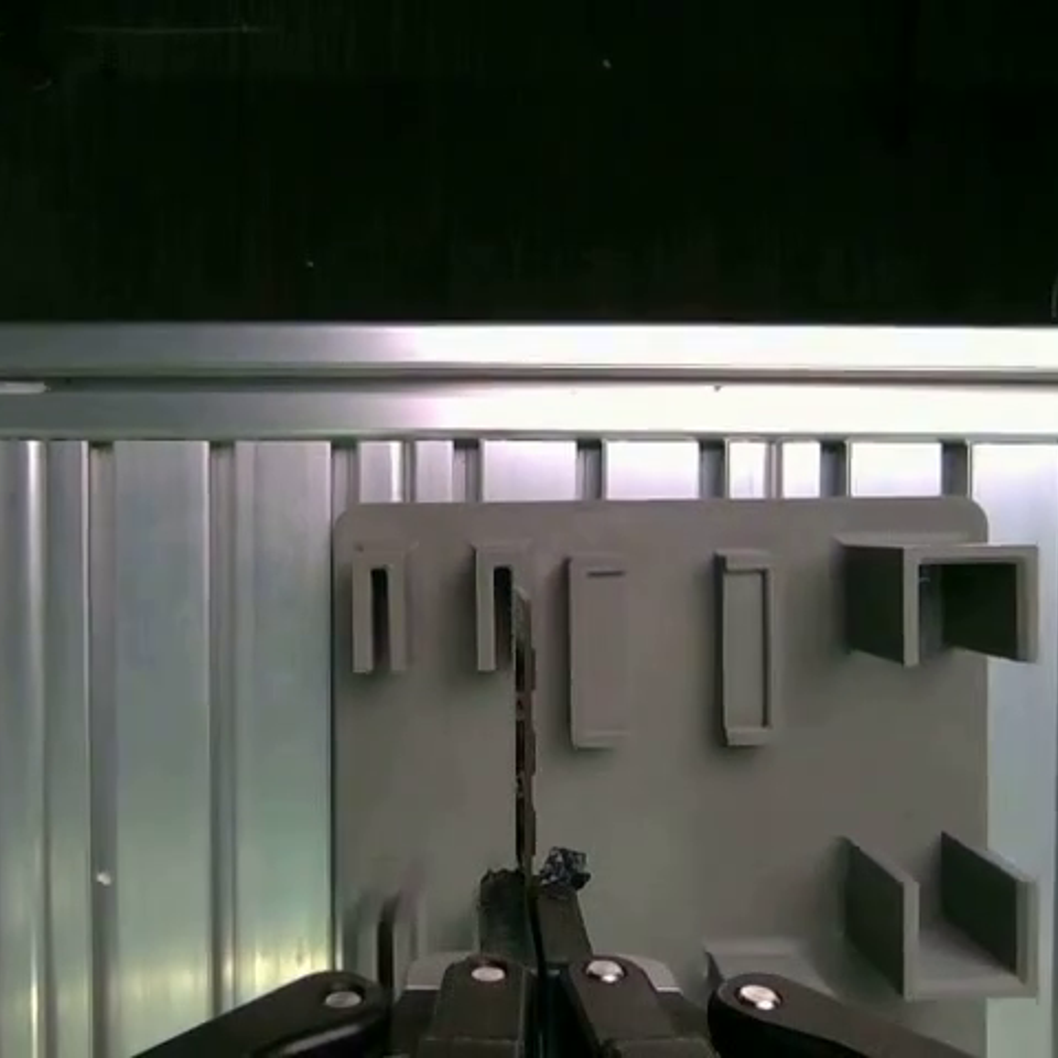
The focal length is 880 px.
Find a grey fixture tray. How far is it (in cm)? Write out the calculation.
Position in the image: (763, 666)
Edge pixels: (336, 774), (986, 774)
Span in the image = 986 - 336 = 650 px
Real span: about 20.8 cm
Distance from the camera = focal length * real span / span in the image = 880 * 20.8 / 650 = 28.2 cm
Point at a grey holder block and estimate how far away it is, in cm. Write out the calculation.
Position in the image: (964, 937)
Edge pixels: (845, 920), (1037, 913)
Span in the image = sqrt((1037 - 845)^2 + (920 - 913)^2) = 192 px
Real span: about 5.3 cm
Distance from the camera = focal length * real span / span in the image = 880 * 5.3 / 192 = 24.3 cm
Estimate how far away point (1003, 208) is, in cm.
108.6
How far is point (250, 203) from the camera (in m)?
1.081
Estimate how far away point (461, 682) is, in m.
0.278
